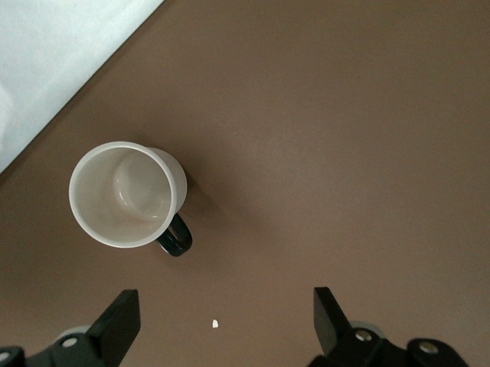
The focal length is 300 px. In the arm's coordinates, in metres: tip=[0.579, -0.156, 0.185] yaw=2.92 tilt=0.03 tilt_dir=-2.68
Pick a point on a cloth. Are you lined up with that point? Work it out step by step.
Cloth: pixel (54, 60)
Spot straight below the gripper: (233, 218)
Gap right in the image ≈ -0.196 m
Gap up in the image ≈ 0.184 m
Image right, in the arm's axes = (cos(yaw), sin(yaw)) = (cos(2.92), sin(2.92)) = (-0.976, 0.220)
Image up, in the arm's axes = (-sin(yaw), cos(yaw)) = (-0.220, -0.976)
Move = gap right × image right + gap up × image up = -0.196 × (-0.976, 0.220) + 0.184 × (-0.220, -0.976) = (0.151, -0.223) m
Target = tip + move = (0.579, -0.156) + (0.151, -0.223) = (0.730, -0.379) m
Length of the move = √(0.151² + (-0.223)²) = 0.269 m
Lined up (within 0.02 m)? 0.269 ≥ 0.02, so no
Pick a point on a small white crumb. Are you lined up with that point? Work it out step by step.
Small white crumb: pixel (214, 323)
Spot straight below the gripper: (233, 218)
Gap right in the image ≈ -0.025 m
Gap up in the image ≈ -0.131 m
Image right, in the arm's axes = (cos(yaw), sin(yaw)) = (cos(2.92), sin(2.92)) = (-0.976, 0.220)
Image up, in the arm's axes = (-sin(yaw), cos(yaw)) = (-0.220, -0.976)
Move = gap right × image right + gap up × image up = -0.025 × (-0.976, 0.220) + (-0.131) × (-0.220, -0.976) = (0.053, 0.122) m
Target = tip + move = (0.579, -0.156) + (0.053, 0.122) = (0.632, -0.034) m
Length of the move = √(0.053² + 0.122²) = 0.133 m
Lined up (within 0.02 m)? 0.133 ≥ 0.02, so no
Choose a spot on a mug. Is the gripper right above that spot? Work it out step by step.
Mug: pixel (125, 195)
Spot straight below the gripper: (233, 218)
Gap right in the image ≈ -0.126 m
Gap up in the image ≈ 0.031 m
Image right, in the arm's axes = (cos(yaw), sin(yaw)) = (cos(2.92), sin(2.92)) = (-0.976, 0.220)
Image up, in the arm's axes = (-sin(yaw), cos(yaw)) = (-0.220, -0.976)
Move = gap right × image right + gap up × image up = -0.126 × (-0.976, 0.220) + 0.031 × (-0.220, -0.976) = (0.116, -0.058) m
Target = tip + move = (0.579, -0.156) + (0.116, -0.058) = (0.695, -0.214) m
Length of the move = √(0.116² + (-0.058)²) = 0.130 m
Lined up (within 0.02 m)? 0.130 ≥ 0.02, so no
